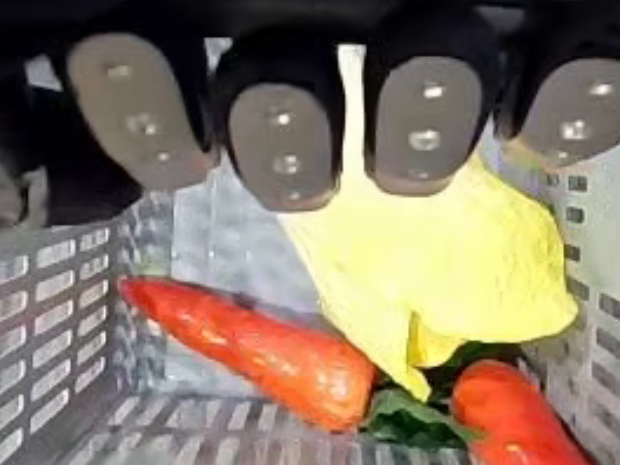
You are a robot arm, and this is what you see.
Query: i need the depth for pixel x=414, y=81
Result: About 8.0 cm.
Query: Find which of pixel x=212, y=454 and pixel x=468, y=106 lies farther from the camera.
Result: Pixel x=212, y=454.
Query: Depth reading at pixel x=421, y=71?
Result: About 7.8 cm.
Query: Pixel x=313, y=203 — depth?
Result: About 10.2 cm.
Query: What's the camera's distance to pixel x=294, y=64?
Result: About 8.2 cm.
